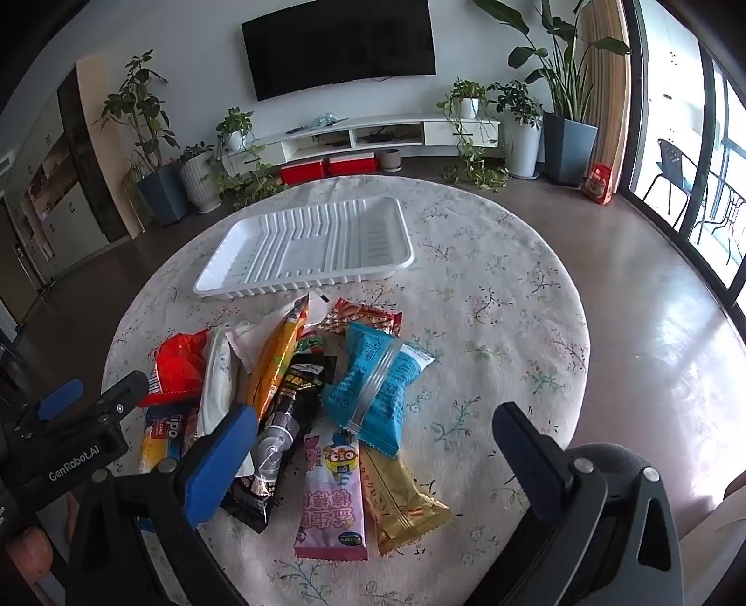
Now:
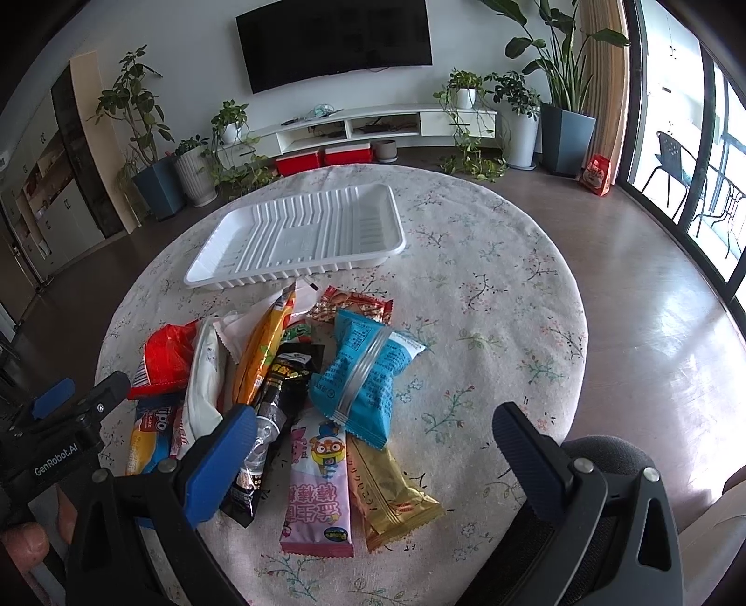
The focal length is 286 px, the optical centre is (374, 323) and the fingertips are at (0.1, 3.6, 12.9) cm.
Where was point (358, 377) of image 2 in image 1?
[371, 389]
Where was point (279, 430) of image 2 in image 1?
[293, 439]
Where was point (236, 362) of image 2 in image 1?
[249, 372]
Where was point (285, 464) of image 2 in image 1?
[298, 471]
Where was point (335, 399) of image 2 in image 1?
[349, 409]
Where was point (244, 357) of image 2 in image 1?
[257, 368]
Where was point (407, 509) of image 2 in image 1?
[418, 514]
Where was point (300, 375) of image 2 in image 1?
[313, 386]
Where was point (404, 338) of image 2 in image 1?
[414, 350]
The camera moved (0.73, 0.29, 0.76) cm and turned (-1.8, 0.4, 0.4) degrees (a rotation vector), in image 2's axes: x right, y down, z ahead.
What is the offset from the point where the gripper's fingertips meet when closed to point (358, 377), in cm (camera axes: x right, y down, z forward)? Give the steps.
Match in image 1: (371, 389)
Lens distortion: too large to triangulate
Depth ~ 17.5 cm
Right of the camera = (x - centre x) * depth / focal length = (358 - 374) * 17.5 / 286 = -1.0 cm
Down from the camera = (y - centre y) * depth / focal length = (377 - 323) * 17.5 / 286 = 3.3 cm
Offset = (right, down, depth) - fingertips = (-1.0, 3.3, 17.5) - (0.1, 3.6, 12.9) = (-1.1, -0.3, 4.6) cm
Between the fingers? no
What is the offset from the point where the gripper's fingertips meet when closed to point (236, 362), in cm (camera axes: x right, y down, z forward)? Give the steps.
Match in image 1: (249, 372)
Lens distortion: too large to triangulate
Depth ~ 22.5 cm
Right of the camera ~ -11.8 cm
Down from the camera ~ 3.3 cm
Offset = (right, down, depth) - fingertips = (-11.8, 3.3, 22.5) - (0.1, 3.6, 12.9) = (-11.9, -0.3, 9.6) cm
Between the fingers? no
